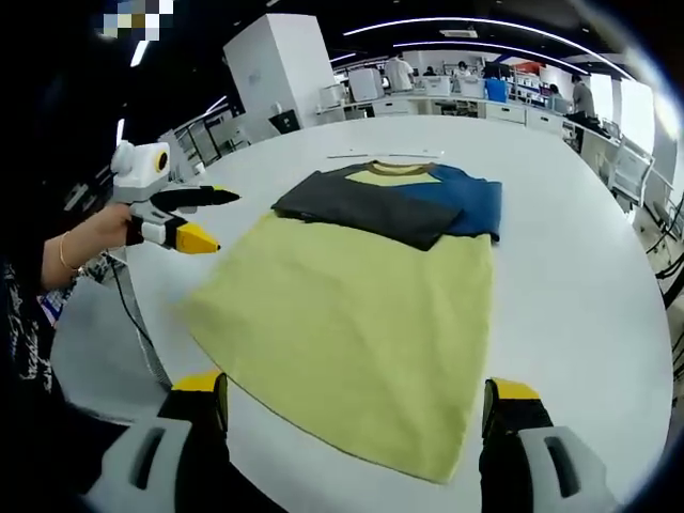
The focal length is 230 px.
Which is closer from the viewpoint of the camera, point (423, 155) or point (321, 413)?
point (321, 413)

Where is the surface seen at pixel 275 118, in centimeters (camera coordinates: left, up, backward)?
(90.5, 184.1, -207.2)

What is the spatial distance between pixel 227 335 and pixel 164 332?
5.64 inches

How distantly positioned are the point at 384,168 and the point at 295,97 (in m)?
2.65

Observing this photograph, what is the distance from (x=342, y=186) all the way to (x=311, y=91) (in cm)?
289.3

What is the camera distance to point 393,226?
263 mm

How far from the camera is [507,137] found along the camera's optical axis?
46.9 centimetres

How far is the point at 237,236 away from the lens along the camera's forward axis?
1.160ft

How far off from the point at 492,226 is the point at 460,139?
42.7 cm

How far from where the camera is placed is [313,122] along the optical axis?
93.49 inches

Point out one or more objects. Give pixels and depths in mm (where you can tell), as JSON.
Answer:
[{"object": "white pillar", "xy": [278, 64]}, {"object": "white round table", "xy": [577, 267]}, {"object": "collar", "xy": [395, 169], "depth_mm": 383}, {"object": "yellow-green T-shirt", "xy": [353, 310], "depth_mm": 198}, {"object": "blue sleeve", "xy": [476, 203], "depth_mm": 255}]

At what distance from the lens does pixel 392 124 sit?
0.71 meters

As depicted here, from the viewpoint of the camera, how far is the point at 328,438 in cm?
12.6

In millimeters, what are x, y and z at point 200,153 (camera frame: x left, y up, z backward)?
(4178, 3338, -4499)

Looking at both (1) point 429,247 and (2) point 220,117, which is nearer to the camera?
(1) point 429,247

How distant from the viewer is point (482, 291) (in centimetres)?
17.7

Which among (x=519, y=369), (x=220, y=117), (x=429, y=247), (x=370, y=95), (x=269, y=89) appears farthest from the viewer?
(x=220, y=117)

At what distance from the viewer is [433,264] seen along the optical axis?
21.2cm
